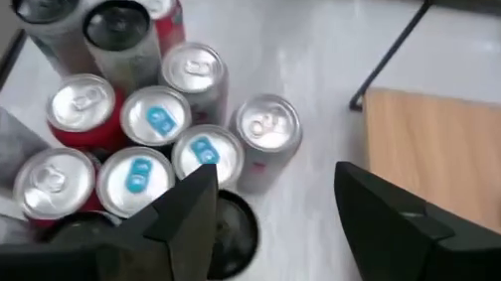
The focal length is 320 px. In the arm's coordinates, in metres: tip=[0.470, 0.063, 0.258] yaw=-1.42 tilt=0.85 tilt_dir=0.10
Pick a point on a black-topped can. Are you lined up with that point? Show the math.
Black-topped can: at (227, 232)
Where the gripper would land if it went straight down: (251, 237)
Error right in the image ≈ -0.016 m
Error up in the image ≈ 0.003 m
Image right, in the arm's axes = (cos(yaw), sin(yaw)) = (cos(-1.42), sin(-1.42)) = (0.150, -0.989)
Image up, in the arm's axes = (-sin(yaw), cos(yaw)) = (0.989, 0.150)
Move = error right · image right + error up · image up = -0.016 · (0.150, -0.989) + 0.003 · (0.989, 0.150) = (0.001, 0.016) m
Goal = tip + move = (0.470, 0.063) + (0.001, 0.016) = (0.471, 0.079) m
Length of the move = √(0.001² + 0.016²) = 0.016 m
Lined up (within 0.02 m)? 0.016 < 0.02, so yes
